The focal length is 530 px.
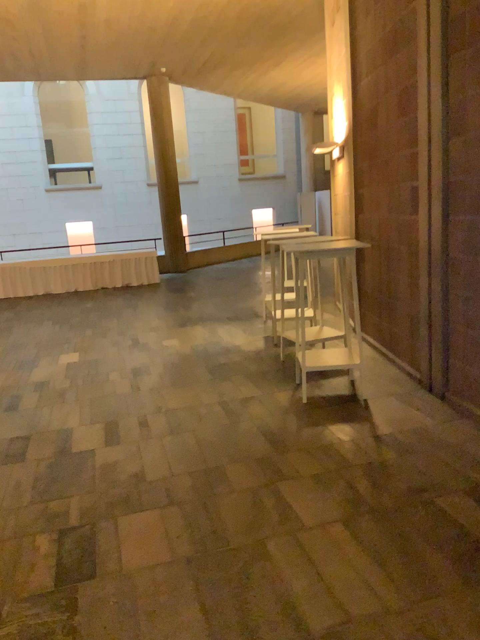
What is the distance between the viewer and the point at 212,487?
2.91 metres

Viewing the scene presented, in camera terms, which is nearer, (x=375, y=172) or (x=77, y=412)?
(x=77, y=412)

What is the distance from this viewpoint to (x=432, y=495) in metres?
2.66

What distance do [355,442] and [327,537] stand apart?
3.24 feet

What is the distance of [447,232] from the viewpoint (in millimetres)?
3635

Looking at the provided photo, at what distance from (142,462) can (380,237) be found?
9.70ft

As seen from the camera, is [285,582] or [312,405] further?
[312,405]

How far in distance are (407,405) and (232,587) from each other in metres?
2.16

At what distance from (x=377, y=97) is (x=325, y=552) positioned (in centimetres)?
393

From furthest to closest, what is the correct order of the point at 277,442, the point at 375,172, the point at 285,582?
the point at 375,172
the point at 277,442
the point at 285,582

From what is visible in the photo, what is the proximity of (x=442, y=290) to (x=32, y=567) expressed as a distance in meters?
3.04

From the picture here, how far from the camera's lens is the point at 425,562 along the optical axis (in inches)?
86.0

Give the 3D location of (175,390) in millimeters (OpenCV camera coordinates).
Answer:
(-550, 663, 4562)

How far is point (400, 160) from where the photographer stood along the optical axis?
4309 mm

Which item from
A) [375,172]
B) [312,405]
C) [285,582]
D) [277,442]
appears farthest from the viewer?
[375,172]

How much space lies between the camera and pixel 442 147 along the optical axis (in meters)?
3.60

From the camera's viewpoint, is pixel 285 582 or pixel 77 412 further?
pixel 77 412

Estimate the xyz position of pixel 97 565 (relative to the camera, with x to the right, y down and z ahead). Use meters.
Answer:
(-0.62, 1.11, 2.33)

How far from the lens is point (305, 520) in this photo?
2.55m

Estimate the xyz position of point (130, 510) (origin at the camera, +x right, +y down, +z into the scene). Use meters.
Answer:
(-0.56, 1.02, 2.74)

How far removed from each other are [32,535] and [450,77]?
360 centimetres

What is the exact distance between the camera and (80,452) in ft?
11.3

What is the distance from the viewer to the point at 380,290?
498cm
